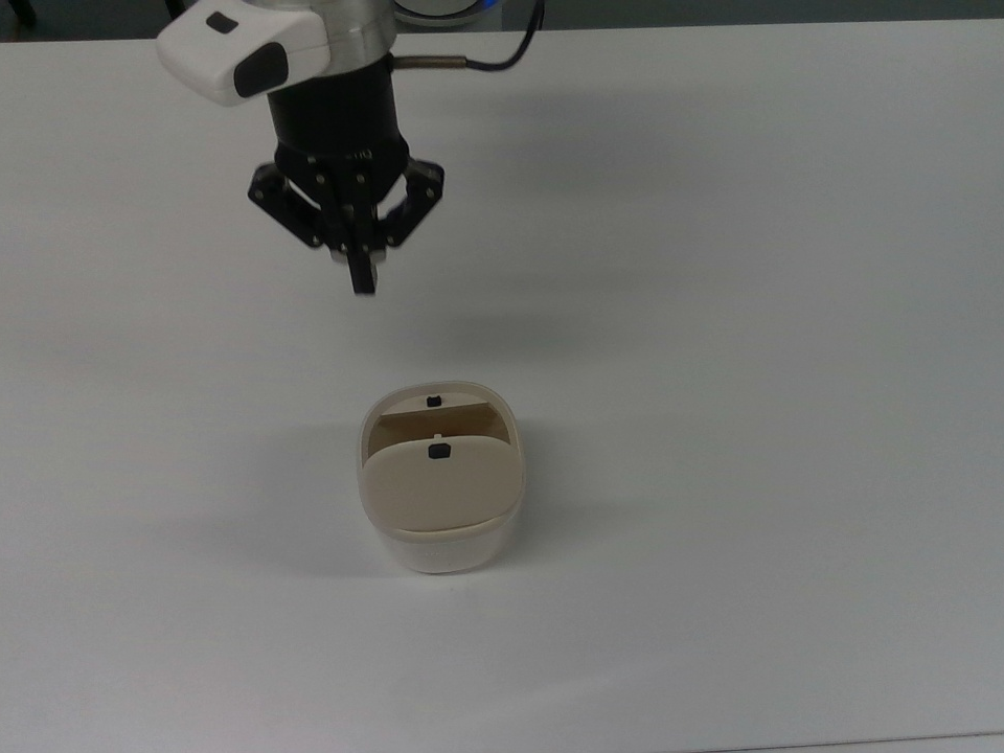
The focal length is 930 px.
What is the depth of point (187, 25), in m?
0.493
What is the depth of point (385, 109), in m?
0.554
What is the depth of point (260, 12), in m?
0.483
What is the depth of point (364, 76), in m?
0.532
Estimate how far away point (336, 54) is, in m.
0.503
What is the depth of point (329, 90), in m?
0.522
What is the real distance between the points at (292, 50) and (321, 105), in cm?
4.5
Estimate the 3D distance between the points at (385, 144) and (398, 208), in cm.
6.1
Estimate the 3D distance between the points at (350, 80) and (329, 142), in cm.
3.9
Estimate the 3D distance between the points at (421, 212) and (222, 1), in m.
0.174
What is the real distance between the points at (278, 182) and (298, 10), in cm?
14.5
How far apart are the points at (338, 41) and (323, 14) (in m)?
0.017
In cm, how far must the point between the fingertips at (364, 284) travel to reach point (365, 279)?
1.8
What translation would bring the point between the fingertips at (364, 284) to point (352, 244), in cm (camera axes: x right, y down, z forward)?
-0.3, -2.5, -3.0
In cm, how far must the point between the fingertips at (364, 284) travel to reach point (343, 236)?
5.3
